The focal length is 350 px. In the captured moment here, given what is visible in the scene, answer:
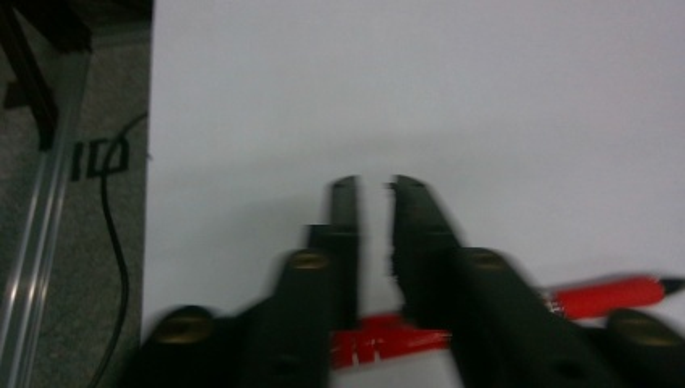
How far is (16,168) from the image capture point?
36.15 inches

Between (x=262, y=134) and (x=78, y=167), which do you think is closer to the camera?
(x=262, y=134)

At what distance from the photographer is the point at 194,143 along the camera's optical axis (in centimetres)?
17.5

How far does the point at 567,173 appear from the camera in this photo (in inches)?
6.33

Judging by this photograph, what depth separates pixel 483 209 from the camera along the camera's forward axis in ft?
0.509

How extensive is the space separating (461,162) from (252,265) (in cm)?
10.5

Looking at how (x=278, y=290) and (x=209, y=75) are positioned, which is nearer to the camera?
(x=278, y=290)

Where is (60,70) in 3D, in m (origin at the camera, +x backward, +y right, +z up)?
(-1.041, -0.843, 0.373)

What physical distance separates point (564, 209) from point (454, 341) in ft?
0.370

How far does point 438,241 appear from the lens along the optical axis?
8.1cm

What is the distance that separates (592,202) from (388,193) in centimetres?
9.0

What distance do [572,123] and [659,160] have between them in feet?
0.133

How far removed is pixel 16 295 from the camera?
2.601ft

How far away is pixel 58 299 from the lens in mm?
785

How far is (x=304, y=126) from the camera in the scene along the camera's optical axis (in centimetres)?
17.6

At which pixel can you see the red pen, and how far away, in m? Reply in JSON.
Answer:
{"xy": [614, 296], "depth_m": 0.128}

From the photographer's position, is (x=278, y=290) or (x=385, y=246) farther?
(x=385, y=246)

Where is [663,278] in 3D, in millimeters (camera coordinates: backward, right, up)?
(-137, 126, -33)
